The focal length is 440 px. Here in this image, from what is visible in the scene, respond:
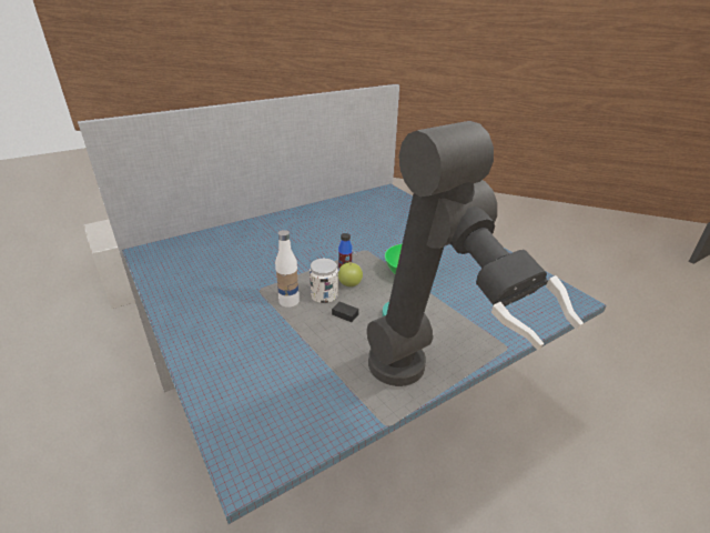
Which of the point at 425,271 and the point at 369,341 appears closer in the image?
the point at 425,271

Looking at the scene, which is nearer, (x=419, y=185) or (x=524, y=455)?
(x=419, y=185)

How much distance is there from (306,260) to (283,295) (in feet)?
0.861

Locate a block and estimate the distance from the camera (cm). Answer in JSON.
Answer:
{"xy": [345, 311], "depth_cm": 125.3}

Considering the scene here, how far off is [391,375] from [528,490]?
962 mm

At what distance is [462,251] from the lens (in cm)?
80.1

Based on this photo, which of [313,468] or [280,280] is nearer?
[313,468]

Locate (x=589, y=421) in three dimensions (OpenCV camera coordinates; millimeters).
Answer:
(986, 650, 1864)

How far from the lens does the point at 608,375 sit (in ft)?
6.828

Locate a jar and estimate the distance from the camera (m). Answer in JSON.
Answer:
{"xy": [323, 280], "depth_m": 1.269}

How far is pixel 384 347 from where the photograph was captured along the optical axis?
1014 mm

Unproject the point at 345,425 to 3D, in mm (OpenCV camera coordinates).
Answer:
(-20, 345, 962)

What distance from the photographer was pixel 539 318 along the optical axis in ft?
4.202

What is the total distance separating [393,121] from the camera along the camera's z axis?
1.938 meters

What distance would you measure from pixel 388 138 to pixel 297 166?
17.82 inches

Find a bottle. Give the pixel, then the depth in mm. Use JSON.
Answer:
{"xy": [286, 272], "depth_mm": 1238}

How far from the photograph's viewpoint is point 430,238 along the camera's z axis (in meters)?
0.810

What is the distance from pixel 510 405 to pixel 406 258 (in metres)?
1.354

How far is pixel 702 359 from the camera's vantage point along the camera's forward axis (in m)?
2.184

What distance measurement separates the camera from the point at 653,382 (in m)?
2.051
